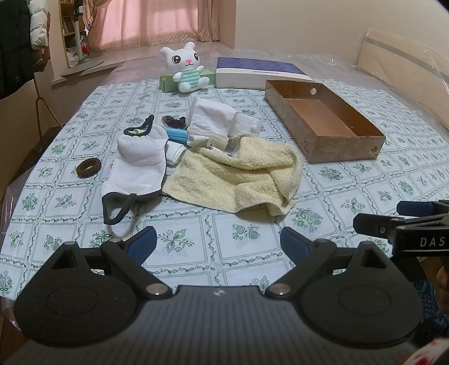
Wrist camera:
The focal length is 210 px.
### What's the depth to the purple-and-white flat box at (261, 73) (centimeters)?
65.6

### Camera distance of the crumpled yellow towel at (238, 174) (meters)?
0.324

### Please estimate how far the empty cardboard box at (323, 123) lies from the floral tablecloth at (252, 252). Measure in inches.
17.1

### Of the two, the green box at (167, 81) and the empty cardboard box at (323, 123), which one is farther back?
green box

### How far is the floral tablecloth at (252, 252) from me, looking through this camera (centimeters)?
26.2

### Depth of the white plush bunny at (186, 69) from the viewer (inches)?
23.5

